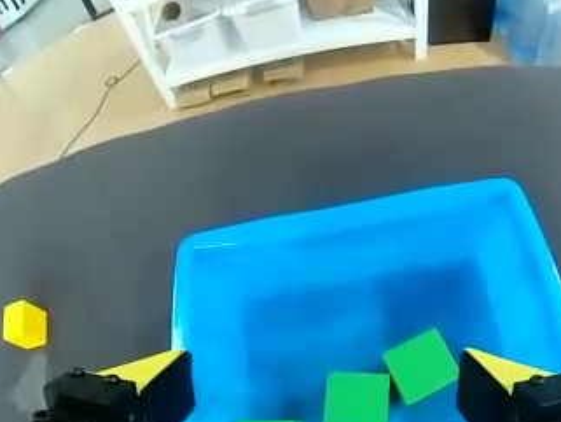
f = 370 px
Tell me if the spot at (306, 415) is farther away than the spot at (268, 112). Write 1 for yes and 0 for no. 0
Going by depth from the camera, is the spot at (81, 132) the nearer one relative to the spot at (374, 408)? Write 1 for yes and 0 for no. 0
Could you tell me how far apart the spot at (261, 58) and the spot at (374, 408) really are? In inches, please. Approximately 56.0 inches
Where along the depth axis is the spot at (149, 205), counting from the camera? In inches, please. Approximately 11.8 inches
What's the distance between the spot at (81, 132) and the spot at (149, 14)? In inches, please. Approximately 30.6 inches
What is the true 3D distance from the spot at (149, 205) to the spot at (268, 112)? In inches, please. Approximately 5.1 inches
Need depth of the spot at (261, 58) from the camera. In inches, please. Approximately 54.5 inches
